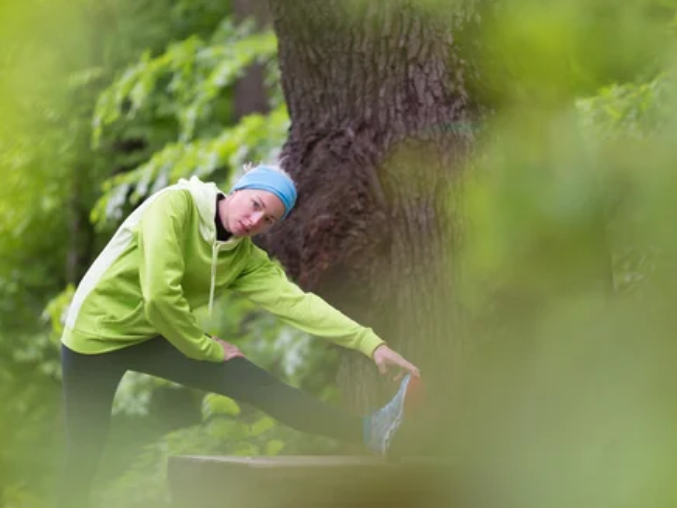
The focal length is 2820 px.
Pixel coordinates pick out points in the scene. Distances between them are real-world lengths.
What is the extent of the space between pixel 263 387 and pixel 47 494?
803cm

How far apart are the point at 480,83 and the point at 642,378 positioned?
169 inches

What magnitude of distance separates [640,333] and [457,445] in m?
2.76

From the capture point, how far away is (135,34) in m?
27.2

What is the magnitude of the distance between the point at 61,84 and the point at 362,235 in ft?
52.1

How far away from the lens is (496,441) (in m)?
9.51

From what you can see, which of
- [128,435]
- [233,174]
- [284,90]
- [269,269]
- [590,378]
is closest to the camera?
[590,378]

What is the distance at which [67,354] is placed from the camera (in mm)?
9333

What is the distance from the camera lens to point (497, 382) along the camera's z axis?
10.5m

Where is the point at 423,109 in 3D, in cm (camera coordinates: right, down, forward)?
(33, -56, 1086)

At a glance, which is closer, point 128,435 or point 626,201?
point 626,201

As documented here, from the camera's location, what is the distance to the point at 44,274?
1181 inches

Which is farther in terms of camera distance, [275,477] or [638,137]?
[638,137]

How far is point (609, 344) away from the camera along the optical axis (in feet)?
25.2

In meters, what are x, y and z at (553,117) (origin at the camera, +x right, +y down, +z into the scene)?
(0.84, -0.53, 10.97)

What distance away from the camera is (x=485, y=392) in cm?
1055

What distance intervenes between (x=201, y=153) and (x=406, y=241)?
7.61 metres

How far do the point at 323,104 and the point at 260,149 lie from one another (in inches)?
250

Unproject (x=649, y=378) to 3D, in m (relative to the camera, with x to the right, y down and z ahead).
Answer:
(0.74, 0.30, 6.75)

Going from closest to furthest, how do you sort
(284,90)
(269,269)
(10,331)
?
(269,269), (284,90), (10,331)

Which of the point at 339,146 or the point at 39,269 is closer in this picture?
the point at 339,146

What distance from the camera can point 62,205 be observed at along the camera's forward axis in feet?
93.8

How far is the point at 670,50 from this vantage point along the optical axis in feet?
40.2
